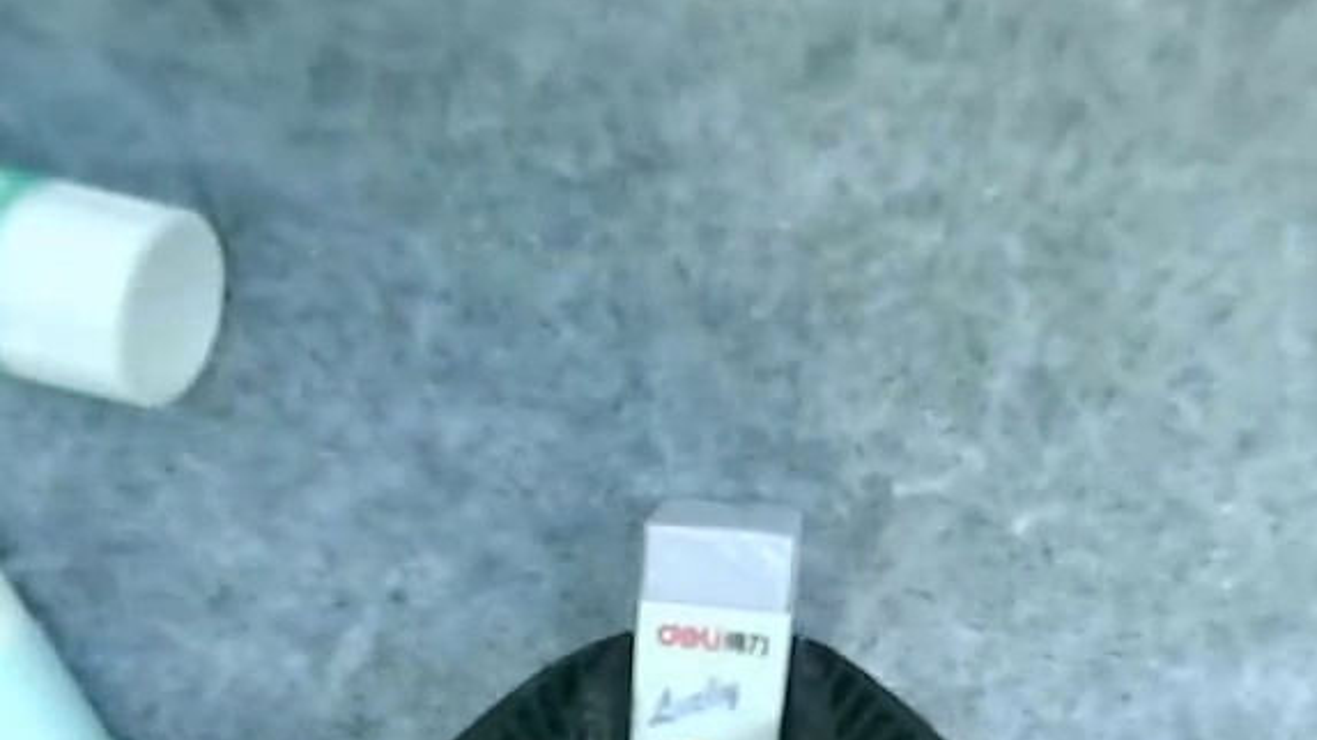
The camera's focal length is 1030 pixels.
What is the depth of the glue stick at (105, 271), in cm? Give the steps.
Real size ≈ 2.0 cm
Opposite edges: (81, 392), (121, 194)
Size in pixels = √((121 - 81)² + (392 - 194)²) = 202 px
Depth = focal length · real size / size in pixels = 1030 · 2.0 / 202 = 10.2 cm
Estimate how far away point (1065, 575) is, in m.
0.127
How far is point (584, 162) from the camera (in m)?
0.110
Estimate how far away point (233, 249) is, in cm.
11.5
